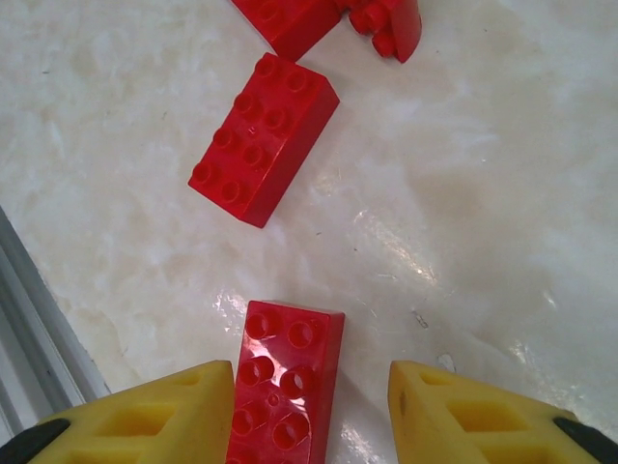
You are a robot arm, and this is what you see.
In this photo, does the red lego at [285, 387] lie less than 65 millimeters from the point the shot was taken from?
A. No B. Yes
A.
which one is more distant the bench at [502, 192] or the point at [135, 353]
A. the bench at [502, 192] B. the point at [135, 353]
B.
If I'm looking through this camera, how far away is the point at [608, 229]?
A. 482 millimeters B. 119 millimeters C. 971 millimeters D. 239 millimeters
B.
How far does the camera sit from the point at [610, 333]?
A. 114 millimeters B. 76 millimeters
A.
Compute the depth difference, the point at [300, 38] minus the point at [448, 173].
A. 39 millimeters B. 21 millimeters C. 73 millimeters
B.
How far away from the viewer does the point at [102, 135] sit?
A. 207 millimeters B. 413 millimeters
A.
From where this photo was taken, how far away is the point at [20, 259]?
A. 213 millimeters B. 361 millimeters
A.
